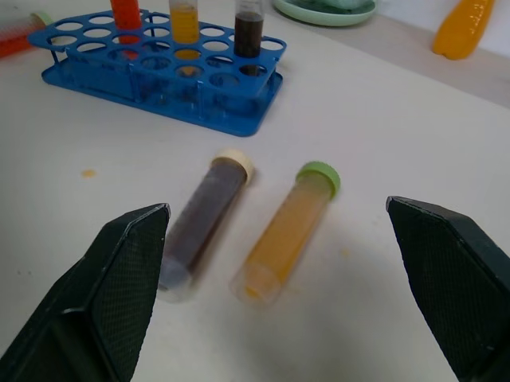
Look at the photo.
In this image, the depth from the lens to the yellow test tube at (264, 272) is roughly 8 inches.
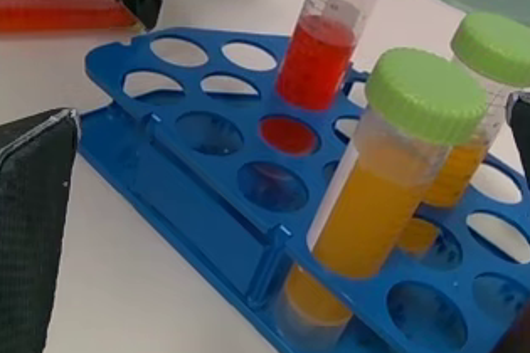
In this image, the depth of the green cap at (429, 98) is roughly 7 inches.
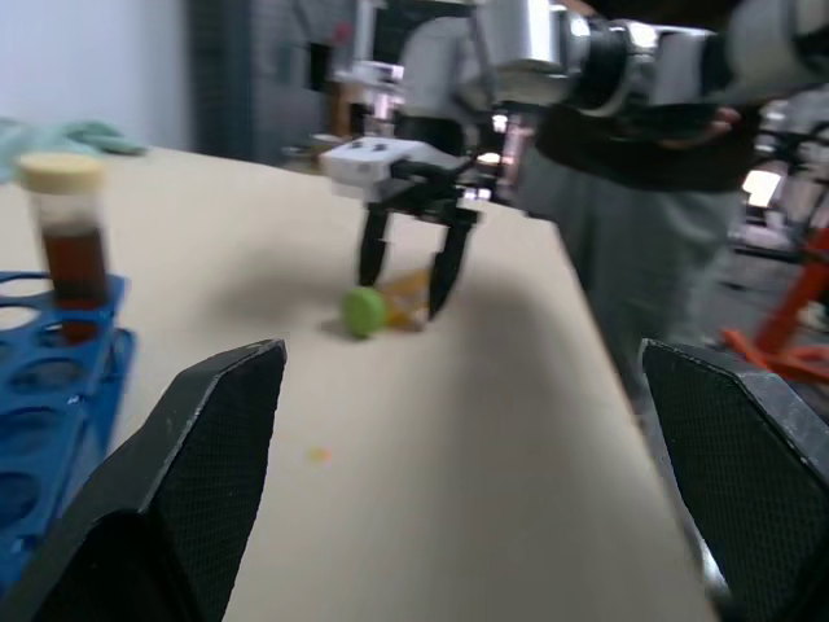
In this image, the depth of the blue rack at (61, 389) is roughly 8 inches.
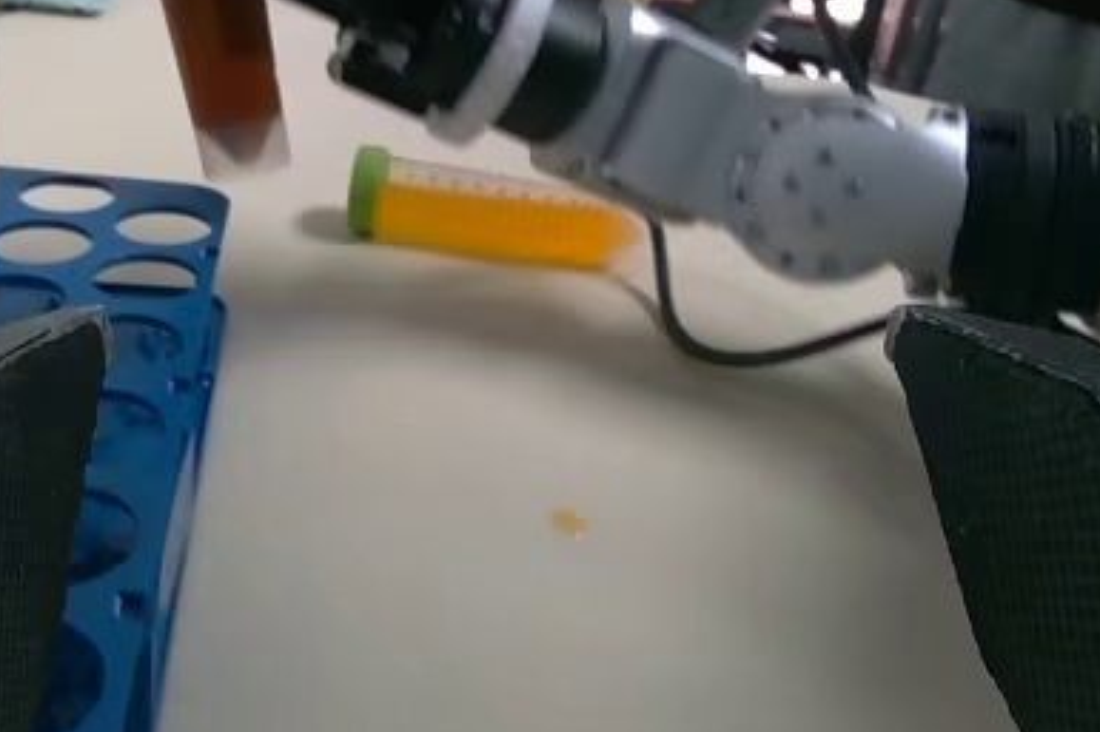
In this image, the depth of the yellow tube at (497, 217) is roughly 16 inches.
